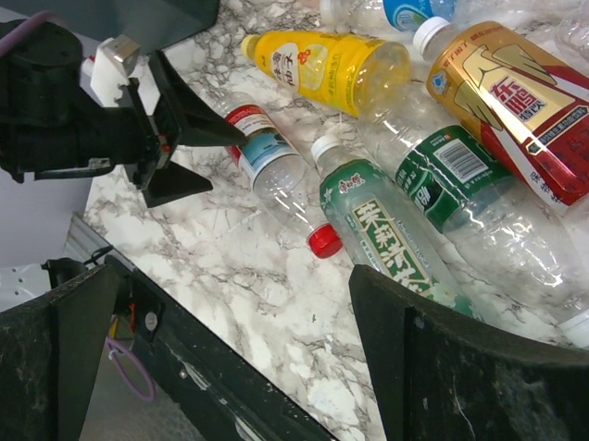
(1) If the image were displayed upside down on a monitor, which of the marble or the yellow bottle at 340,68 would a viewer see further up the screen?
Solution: the marble
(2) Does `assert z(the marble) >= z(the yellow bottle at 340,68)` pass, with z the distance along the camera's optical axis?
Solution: yes
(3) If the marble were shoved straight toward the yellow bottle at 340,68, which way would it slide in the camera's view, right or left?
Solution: right
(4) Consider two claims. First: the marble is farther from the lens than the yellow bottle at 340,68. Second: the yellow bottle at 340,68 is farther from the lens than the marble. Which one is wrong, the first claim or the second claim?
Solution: the second claim
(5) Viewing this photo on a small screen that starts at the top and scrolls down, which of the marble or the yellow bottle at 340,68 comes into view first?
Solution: the yellow bottle
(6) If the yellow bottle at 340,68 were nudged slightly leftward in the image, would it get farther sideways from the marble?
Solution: no
